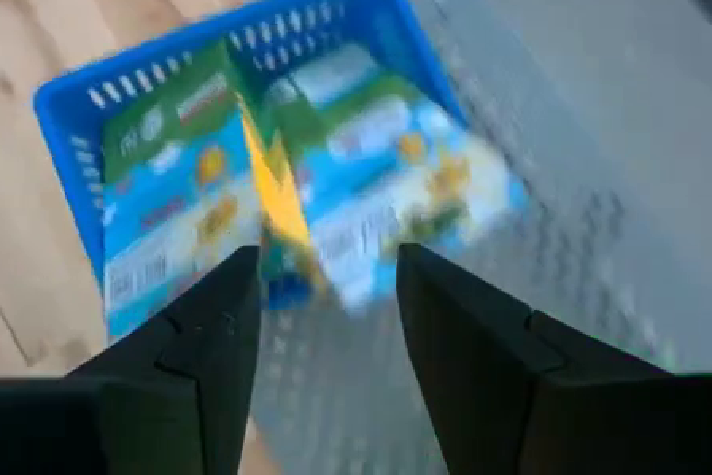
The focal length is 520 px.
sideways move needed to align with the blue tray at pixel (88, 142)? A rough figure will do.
10 centimeters left.
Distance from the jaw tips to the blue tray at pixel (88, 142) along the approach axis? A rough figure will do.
12 centimeters.
